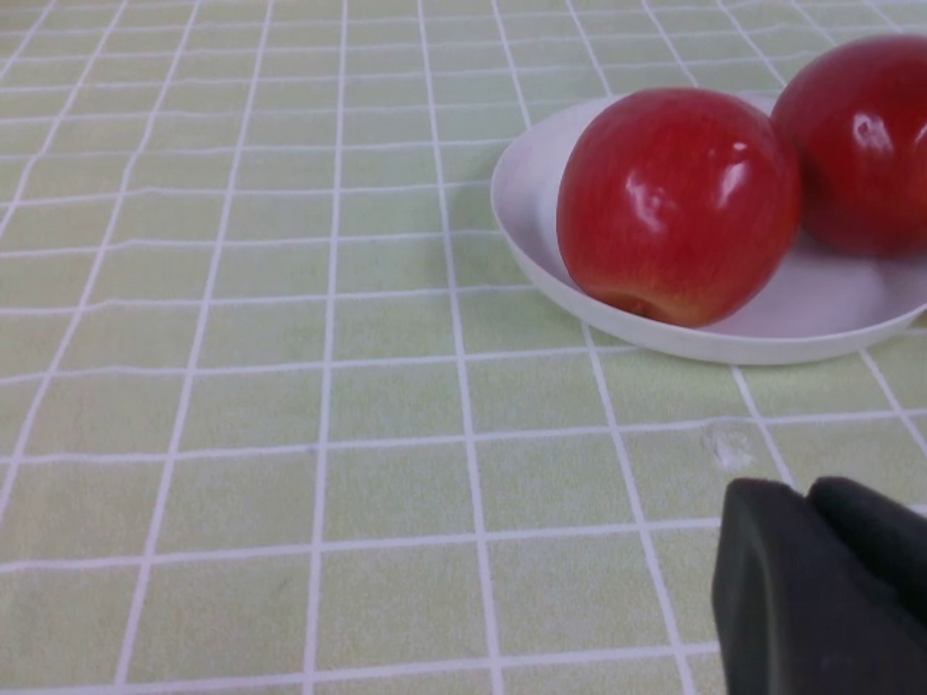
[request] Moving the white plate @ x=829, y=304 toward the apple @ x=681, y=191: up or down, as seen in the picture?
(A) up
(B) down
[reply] A
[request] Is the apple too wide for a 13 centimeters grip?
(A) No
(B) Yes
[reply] A
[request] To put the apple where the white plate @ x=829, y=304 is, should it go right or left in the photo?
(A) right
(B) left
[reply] A
